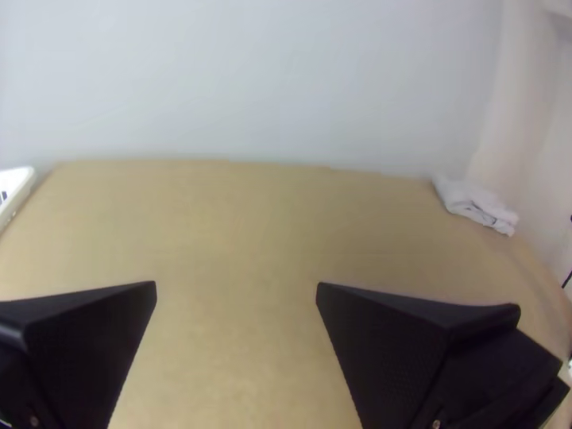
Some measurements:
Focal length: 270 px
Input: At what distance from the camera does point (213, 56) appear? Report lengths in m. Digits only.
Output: 0.552
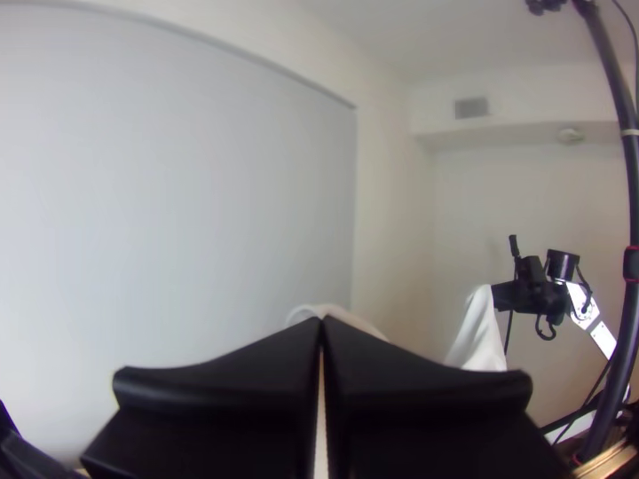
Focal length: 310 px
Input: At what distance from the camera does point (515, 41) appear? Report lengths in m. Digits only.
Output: 1.172
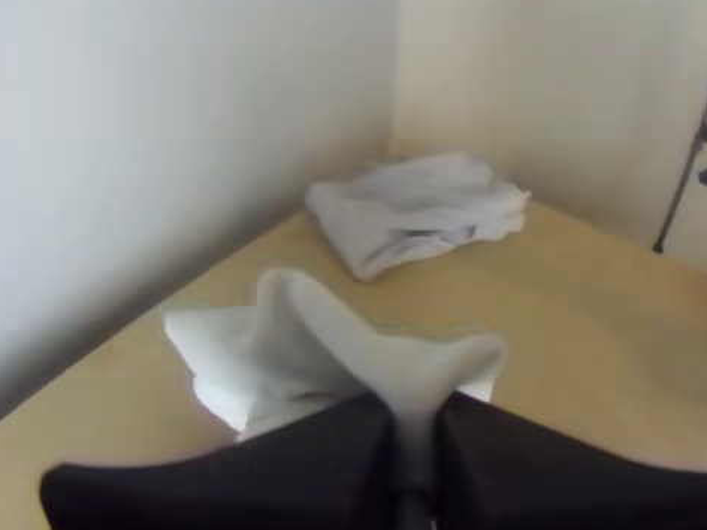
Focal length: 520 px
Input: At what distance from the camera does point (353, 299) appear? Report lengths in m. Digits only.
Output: 0.600
